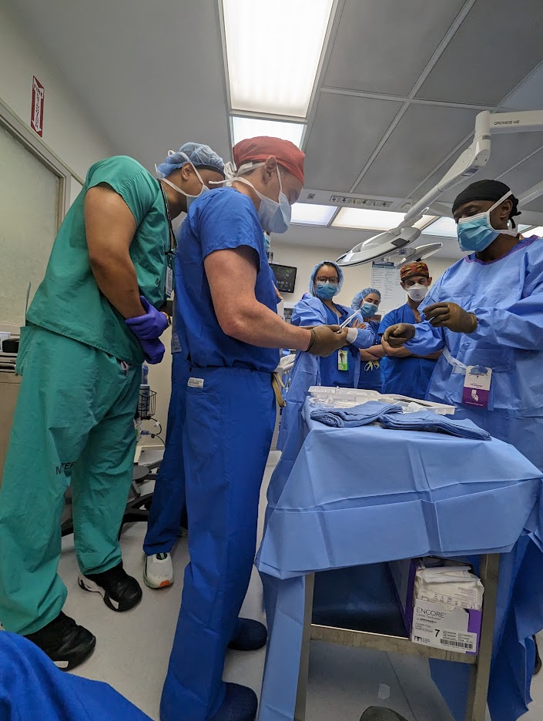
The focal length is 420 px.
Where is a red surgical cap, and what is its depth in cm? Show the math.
Location: (269, 149)
Endpoints: (233, 146), (303, 160)
Apparent span = sqrt((303 - 233)^2 + (160 - 146)^2) = 71 px
True span: about 22.3 cm
Distance from the camera = focal length * true span / apparent span = 420 * 22.3 / 71 = 131.9 cm
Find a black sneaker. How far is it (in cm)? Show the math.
Location: (64, 642)
Endpoints: (28, 633), (92, 652)
Apparent span = sqrt((92 - 28)^2 + (652 - 633)^2) = 67 px
True span: about 18.9 cm
Distance from the camera = focal length * true span / apparent span = 420 * 18.9 / 67 = 118.5 cm
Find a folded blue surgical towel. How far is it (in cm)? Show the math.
Location: (434, 424)
Endpoints: (382, 417), (489, 433)
Apparent span = sqrt((489 - 382)^2 + (433 - 417)^2) = 108 px
True span: about 24.0 cm
Distance from the camera = focal length * true span / apparent span = 420 * 24.0 / 108 = 93.3 cm
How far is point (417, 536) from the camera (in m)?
0.879
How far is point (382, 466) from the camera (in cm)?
89.0
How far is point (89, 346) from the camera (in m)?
1.242
